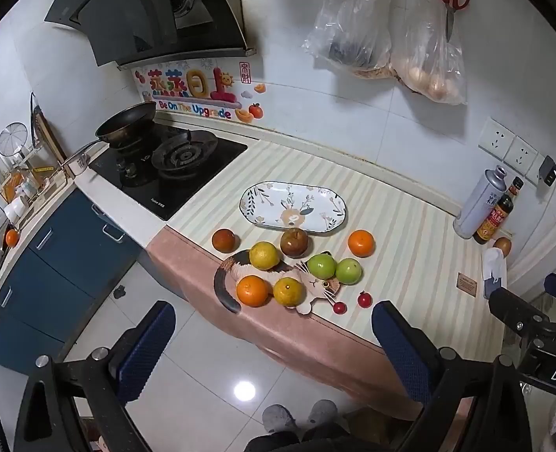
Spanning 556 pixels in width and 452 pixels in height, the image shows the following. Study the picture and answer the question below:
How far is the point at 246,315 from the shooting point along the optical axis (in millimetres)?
476

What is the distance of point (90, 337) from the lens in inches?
43.04

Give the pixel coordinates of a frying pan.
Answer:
(126, 124)

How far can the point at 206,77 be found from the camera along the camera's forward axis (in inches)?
30.18

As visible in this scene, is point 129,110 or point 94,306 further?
point 94,306

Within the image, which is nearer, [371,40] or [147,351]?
[147,351]

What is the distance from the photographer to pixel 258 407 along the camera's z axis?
0.93 meters

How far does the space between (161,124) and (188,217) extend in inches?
27.82

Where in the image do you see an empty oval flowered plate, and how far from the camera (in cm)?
[293,207], 64.5 cm

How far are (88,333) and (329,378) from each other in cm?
155.6

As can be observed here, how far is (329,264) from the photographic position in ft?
1.63

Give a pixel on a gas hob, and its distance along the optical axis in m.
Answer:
(168, 161), 0.779 m

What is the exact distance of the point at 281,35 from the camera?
0.52m

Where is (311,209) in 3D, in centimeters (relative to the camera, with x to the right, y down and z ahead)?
(8.8, -4.3, 63.8)

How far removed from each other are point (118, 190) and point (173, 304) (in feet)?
2.65

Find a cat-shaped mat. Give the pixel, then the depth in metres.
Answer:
(309, 285), 0.514 metres

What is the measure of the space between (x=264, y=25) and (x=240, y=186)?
0.51 metres

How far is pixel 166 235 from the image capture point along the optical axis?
0.61 meters

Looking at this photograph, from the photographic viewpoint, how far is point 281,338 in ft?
1.47

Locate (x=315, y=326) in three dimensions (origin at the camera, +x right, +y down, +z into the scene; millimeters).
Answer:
(78, 203, 457)

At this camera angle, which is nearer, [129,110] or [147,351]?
[147,351]
